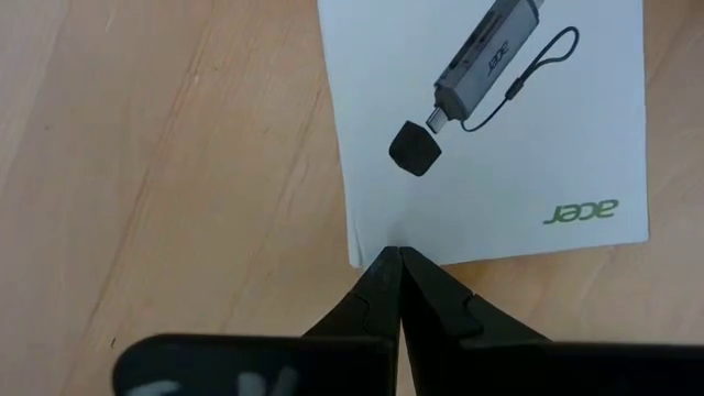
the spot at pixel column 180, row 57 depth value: 11.7 cm.
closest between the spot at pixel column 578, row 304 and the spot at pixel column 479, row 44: The spot at pixel column 479, row 44.
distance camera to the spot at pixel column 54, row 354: 12.4 cm.
